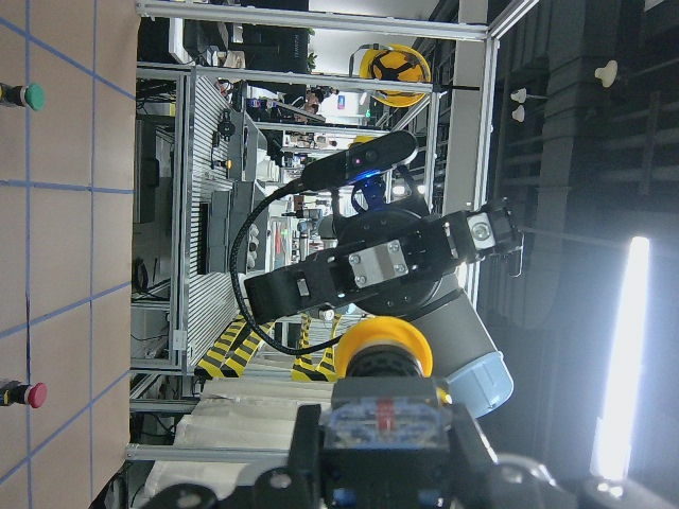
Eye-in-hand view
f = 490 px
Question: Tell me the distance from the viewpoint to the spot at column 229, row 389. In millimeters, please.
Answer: 2820 mm

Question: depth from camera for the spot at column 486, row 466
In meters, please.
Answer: 0.110 m

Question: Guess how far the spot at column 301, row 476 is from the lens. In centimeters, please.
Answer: 11.2 cm

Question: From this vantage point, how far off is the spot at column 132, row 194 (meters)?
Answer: 1.282 m

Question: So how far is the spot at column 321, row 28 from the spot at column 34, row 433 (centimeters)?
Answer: 112.4 cm

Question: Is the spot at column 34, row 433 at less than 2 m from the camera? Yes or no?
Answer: yes

